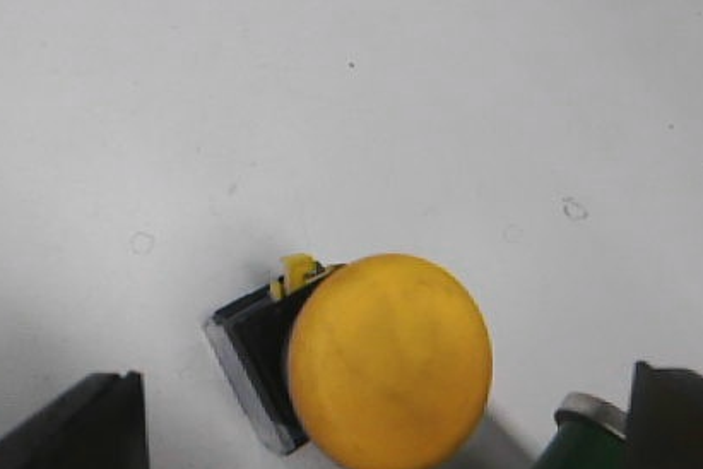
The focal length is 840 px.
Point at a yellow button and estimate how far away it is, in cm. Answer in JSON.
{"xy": [389, 348], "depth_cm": 14.5}
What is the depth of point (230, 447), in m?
0.206
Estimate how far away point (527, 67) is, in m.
0.255
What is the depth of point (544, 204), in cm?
25.2
